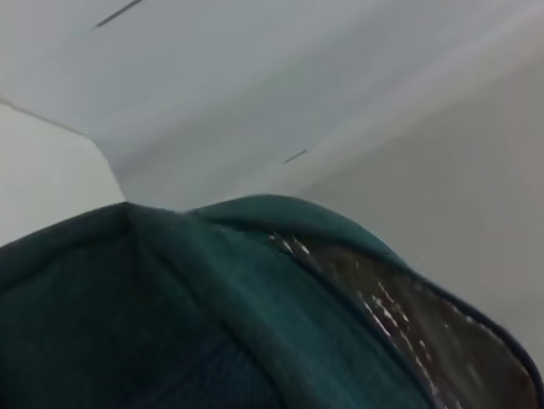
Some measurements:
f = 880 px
Estimate depth: point (x=384, y=157). No need to be exact.
Answer: Point (x=384, y=157) sits about 1.5 metres away.
distance camera point (x=264, y=169)
No need to be exact.
Answer: I'd estimate 1.3 metres.
Range to point (x=512, y=28)? No need to be exact.
Answer: Depth: 1.2 metres.
Distance of point (x=488, y=242) from the lens? No need to be exact.
Answer: Estimated at 1.5 metres.
Report the depth value at point (x=72, y=34). No need to be exact.
Answer: I'd say 0.6 metres.
If I'm looking through this camera, how far away is point (x=408, y=88)? No need to be exact.
Answer: Looks like 1.2 metres.
How far back from the lens is point (x=360, y=95)? No need to be exact.
Answer: Somewhere near 1.1 metres.
